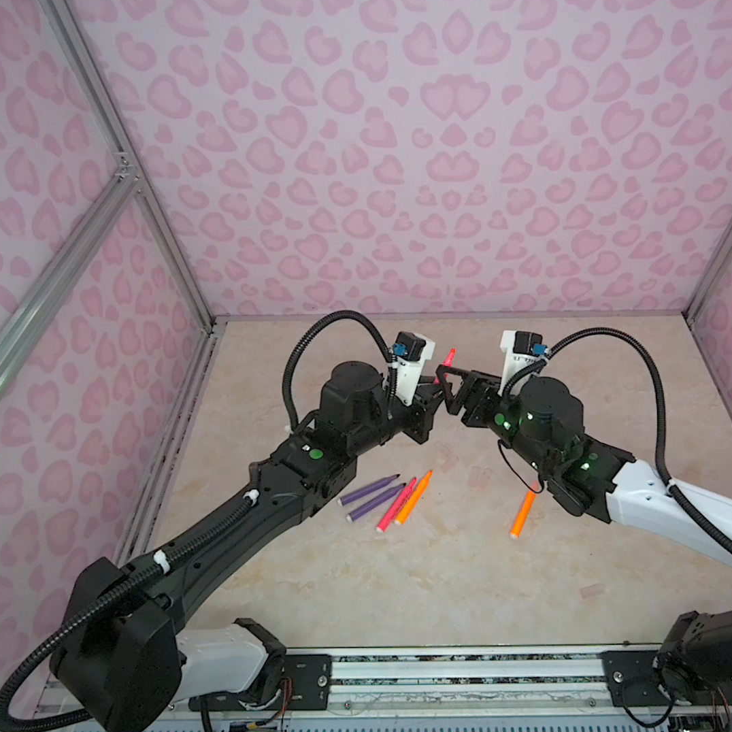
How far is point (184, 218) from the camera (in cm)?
105.7
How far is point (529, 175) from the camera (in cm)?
99.5
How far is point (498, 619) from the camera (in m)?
0.809
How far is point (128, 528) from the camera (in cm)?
95.4
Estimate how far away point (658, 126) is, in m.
0.930
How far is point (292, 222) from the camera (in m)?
1.071
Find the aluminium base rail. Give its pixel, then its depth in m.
(305, 681), 0.744 m
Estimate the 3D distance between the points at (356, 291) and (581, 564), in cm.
75.2
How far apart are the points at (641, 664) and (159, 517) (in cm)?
84.5
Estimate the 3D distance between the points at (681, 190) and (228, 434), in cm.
103.8
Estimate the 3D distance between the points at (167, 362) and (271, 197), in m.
0.423
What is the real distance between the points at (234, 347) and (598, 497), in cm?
90.6
